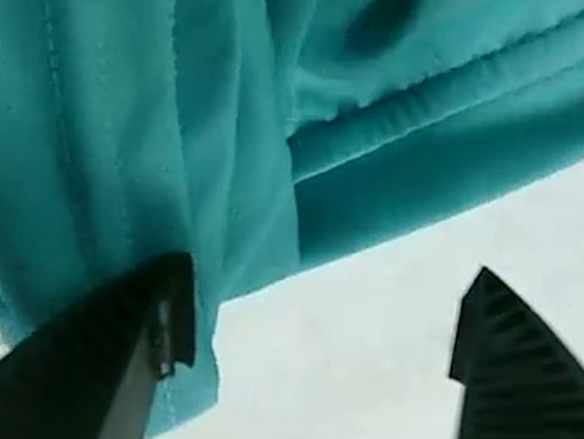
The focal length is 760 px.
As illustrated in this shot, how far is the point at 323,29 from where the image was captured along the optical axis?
0.140 m

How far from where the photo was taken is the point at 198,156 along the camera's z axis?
0.129 m

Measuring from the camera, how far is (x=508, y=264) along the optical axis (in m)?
0.173

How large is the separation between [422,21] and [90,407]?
0.088 m

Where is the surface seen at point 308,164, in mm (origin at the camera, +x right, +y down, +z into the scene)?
(3, -11, 152)

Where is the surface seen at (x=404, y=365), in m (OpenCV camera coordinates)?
(0.025, 0.033, 0.179)

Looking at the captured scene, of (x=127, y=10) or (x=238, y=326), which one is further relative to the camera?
(x=238, y=326)

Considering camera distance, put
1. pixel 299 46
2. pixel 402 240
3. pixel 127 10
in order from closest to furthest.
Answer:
pixel 127 10 < pixel 299 46 < pixel 402 240

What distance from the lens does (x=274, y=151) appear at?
142 mm

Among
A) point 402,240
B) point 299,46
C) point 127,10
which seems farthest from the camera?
point 402,240

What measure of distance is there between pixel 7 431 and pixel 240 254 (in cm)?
6.6

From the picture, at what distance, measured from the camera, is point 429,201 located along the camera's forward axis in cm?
15.7

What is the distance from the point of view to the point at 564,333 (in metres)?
0.183

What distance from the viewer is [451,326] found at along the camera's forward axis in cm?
17.7

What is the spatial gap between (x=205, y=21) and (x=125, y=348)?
5.2cm

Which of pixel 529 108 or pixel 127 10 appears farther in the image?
pixel 529 108

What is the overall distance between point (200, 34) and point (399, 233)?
0.063m

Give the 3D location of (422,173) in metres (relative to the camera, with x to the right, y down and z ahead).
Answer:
(0.026, -0.009, 0.156)

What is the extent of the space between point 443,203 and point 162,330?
6.6cm

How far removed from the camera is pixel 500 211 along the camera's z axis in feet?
0.548

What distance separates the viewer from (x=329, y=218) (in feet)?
0.512

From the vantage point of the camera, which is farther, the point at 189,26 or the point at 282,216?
the point at 282,216
